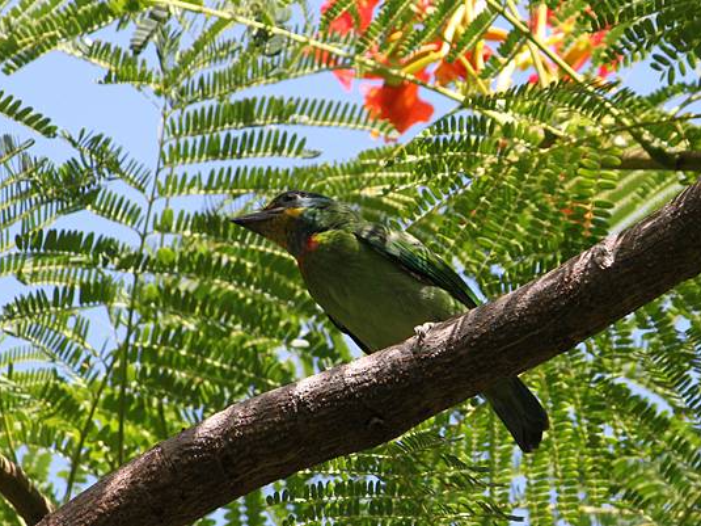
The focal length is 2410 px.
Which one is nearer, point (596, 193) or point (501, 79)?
point (596, 193)

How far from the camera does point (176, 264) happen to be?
9272 mm

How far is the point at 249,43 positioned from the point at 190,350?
1244 mm

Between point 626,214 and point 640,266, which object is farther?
point 626,214

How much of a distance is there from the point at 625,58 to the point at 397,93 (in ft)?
6.51

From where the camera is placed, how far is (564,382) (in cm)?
877

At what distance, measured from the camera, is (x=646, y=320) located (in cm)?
849

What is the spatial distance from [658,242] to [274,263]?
4.04 meters

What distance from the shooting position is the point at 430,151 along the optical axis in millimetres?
8454

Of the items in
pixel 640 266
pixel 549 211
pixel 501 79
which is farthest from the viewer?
pixel 501 79

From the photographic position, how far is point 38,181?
30.5ft

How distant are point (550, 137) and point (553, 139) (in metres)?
0.01

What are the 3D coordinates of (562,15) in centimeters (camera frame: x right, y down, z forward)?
(84, -98, 960)

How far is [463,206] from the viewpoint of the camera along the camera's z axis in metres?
8.50

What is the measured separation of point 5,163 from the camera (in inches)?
367

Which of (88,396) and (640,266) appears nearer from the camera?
(640,266)

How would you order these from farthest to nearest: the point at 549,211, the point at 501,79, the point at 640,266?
the point at 501,79 > the point at 549,211 > the point at 640,266

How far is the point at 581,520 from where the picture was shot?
824 centimetres

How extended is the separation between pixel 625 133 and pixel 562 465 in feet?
4.13

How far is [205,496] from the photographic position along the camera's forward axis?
6784 millimetres

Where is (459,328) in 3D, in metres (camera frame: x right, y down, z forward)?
(0.30, 0.18, 6.57)

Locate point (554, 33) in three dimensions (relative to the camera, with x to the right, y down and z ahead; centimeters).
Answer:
(93, -105, 1103)

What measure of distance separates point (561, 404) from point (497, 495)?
0.40 meters
